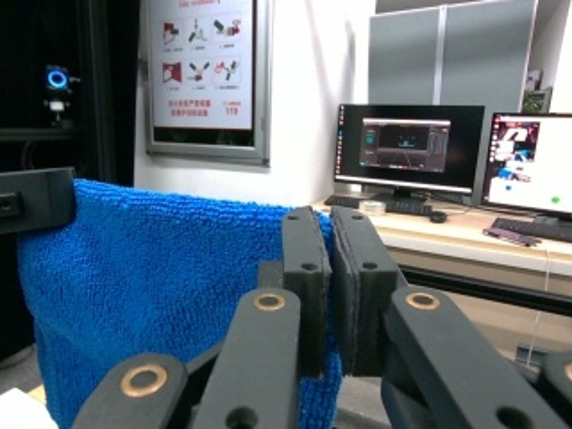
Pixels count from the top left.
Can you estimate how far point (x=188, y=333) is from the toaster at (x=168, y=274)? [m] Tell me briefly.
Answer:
The camera can't see the toaster from here.
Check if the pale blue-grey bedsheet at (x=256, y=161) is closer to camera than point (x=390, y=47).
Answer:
I can't spot any pale blue-grey bedsheet.
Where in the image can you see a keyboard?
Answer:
(x=563, y=235)
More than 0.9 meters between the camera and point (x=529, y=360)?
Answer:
Yes
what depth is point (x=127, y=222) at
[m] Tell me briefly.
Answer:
Around 0.15 meters.
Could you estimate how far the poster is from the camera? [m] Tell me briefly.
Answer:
Approximately 1.56 meters.
